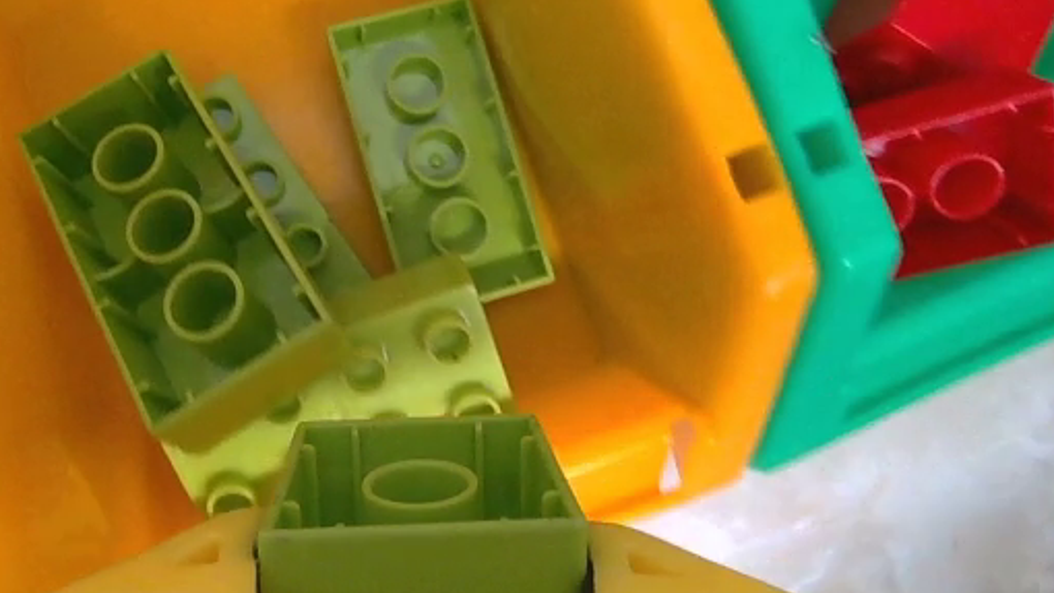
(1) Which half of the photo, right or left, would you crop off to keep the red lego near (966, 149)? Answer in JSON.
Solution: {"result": "left"}
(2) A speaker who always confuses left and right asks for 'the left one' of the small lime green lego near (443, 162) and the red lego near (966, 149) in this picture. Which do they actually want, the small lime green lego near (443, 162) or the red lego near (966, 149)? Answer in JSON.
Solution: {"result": "the red lego"}
